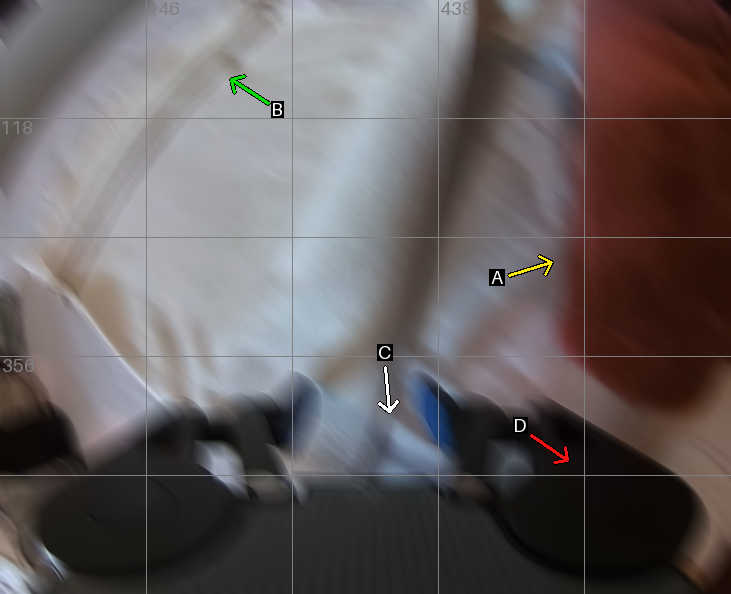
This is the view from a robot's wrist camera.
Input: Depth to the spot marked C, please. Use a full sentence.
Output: From the viewpoint of this photo, the spot marked C is 6.3 inches away.
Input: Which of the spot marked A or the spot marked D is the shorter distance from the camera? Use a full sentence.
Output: Of the spot marked A and the spot marked D, the shallower in depth is the spot marked D.
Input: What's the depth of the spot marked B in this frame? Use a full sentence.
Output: The z-distance from the camera to the spot marked B is 10.5 inches.
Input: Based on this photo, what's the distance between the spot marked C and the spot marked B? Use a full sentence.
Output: Between the spot marked C and the spot marked B, the distance is 13.0 inches.
